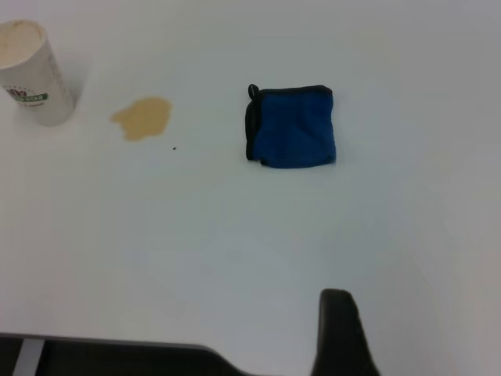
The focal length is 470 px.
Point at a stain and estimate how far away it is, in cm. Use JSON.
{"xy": [142, 117], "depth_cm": 64.5}
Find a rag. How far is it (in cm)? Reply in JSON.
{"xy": [291, 127], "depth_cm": 59.4}
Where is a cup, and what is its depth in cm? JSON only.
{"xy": [33, 74], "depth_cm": 55.4}
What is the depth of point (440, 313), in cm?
47.1
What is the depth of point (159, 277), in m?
0.522
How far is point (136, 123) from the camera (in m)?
0.641
